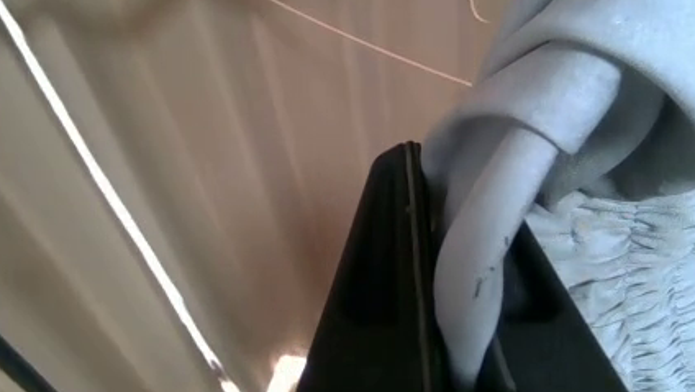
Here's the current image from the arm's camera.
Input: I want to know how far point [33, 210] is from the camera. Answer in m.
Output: 0.752 m.
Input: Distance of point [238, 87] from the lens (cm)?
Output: 74.6 cm.
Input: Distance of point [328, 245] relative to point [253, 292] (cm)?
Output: 16.8 cm.
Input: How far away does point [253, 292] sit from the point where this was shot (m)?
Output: 1.041 m.
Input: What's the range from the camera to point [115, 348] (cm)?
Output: 100.5 cm.
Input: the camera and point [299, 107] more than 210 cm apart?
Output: No.
